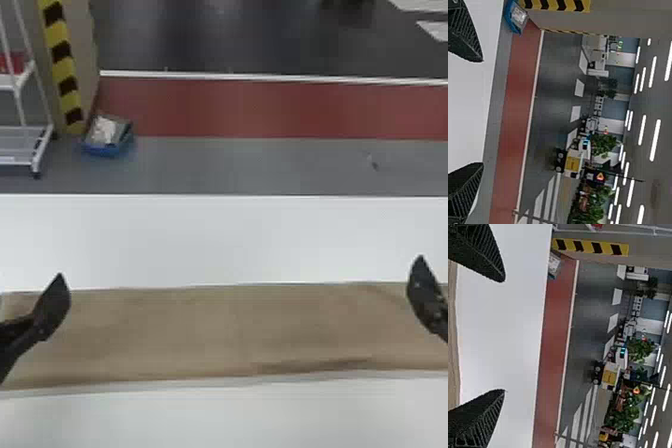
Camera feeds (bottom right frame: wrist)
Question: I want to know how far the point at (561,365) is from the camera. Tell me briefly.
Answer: About 3.13 m from the camera.

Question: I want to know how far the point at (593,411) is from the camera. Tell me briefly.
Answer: About 6.72 m from the camera.

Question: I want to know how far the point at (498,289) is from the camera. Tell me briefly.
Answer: About 0.37 m from the camera.

